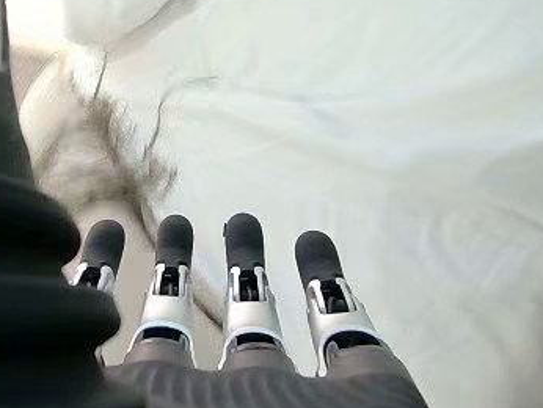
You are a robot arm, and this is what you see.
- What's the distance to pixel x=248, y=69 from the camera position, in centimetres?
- The photo places pixel x=248, y=69 at a depth of 61.5 cm.
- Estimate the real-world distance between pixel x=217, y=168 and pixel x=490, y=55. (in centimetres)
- The distance of pixel x=217, y=168 from pixel x=490, y=55 is about 35.3 cm.
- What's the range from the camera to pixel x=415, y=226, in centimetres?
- In this image, the depth of pixel x=415, y=226 is roughly 41.7 cm.
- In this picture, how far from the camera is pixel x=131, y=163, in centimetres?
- The depth of pixel x=131, y=163 is 90.4 cm.
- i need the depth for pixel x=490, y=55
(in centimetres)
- Looking through the camera, pixel x=490, y=55 is about 38.0 cm away.
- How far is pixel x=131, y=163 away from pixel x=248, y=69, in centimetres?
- The 3D distance between pixel x=131, y=163 and pixel x=248, y=69 comes to 38.7 cm.
